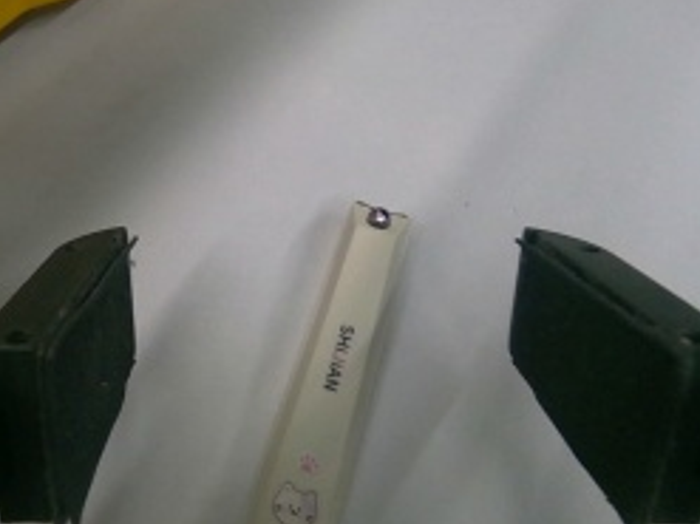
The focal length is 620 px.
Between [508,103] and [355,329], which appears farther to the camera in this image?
[508,103]

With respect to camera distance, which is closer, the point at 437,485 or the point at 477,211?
the point at 437,485

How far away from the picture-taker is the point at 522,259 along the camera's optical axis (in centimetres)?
9.7

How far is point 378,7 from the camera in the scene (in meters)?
0.163

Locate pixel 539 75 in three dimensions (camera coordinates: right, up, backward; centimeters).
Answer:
(4.6, 4.6, -15.8)

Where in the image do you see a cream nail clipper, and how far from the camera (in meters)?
[335,386], 0.108 meters

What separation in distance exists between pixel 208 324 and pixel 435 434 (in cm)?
4.7

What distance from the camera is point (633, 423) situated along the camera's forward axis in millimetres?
76

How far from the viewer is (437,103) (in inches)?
5.92

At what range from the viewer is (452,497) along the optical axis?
0.111 metres

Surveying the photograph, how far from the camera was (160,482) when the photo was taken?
105 mm

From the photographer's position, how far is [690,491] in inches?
2.92

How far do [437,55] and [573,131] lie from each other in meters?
0.037

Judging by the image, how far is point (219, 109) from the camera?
14.1cm

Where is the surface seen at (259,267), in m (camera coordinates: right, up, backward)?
(-0.019, -0.001, -0.125)

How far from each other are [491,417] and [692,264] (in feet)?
0.187

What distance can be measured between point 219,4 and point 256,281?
8.1cm

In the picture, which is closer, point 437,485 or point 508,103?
point 437,485
